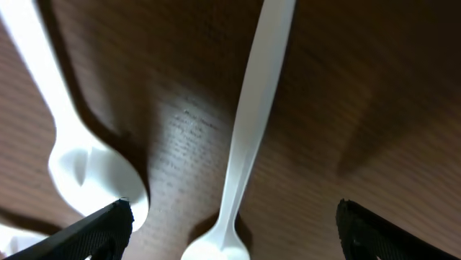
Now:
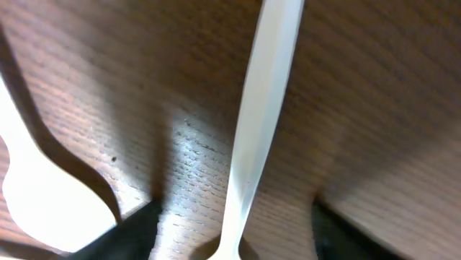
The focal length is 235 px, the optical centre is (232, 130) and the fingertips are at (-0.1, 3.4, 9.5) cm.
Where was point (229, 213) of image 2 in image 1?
[227, 190]
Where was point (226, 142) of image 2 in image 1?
[228, 123]
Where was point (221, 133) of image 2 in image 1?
[224, 114]
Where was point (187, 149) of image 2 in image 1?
[193, 126]
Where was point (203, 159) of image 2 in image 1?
[206, 137]
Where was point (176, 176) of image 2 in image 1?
[182, 152]
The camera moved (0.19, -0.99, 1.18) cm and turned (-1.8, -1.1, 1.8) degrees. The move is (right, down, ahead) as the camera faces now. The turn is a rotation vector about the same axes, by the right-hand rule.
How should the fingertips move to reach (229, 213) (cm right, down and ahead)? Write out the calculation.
Same point in image 1: (227, 190)
Lens distortion: small
Without the rotation = (227, 190) rotated by (1.8, 1.1, -1.8) degrees = (233, 182)
Parallax in y = 182 - 213 = -31 px
Pixels from centre = 182 - 130 = 52 px
Depth = (focal length × move down - pixels from centre × move ahead) / parallax = (235 × (-0.99) - 52 × 1.18) / (-31) = (-232.65 - 61.36) / (-31) = -294.01 / (-31) = 9.5 cm
Right of the camera = (x - centre x) × depth / focal length = (229 - 232) × 9.5 / 235 = -0.1 cm
Down from the camera = (y - centre y) × depth / focal length = (213 - 130) × 9.5 / 235 = 3.4 cm
Offset = (right, down, depth) - fingertips = (-0.1, 3.4, 9.5) - (-0.1, 3.4, 9.5) = (0.0, 0.0, 0.0) cm
If I closed now, would that point be between the fingertips? yes
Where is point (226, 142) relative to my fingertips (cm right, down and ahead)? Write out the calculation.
Same point in image 1: (228, 123)
Lens distortion: small
Without the rotation = (228, 123) rotated by (1.8, 1.1, -1.8) degrees = (232, 116)
Parallax in y = 116 - 142 = -26 px
Pixels from centre = 116 - 130 = -14 px
Depth = (focal length × move down - pixels from centre × move ahead) / parallax = (235 × (-0.99) - (-14) × 1.18) / (-26) = (-232.65 - (-16.52)) / (-26) = -216.13 / (-26) = 8.3 cm
Right of the camera = (x - centre x) × depth / focal length = (226 - 232) × 8.3 / 235 = -0.2 cm
Down from the camera = (y - centre y) × depth / focal length = (142 - 130) × 8.3 / 235 = 0.4 cm
Offset = (right, down, depth) - fingertips = (-0.2, 0.4, 8.3) - (-0.1, 3.4, 9.5) = (-0.1, -3.0, -1.2) cm
If I closed now, would that point be between the fingertips? no
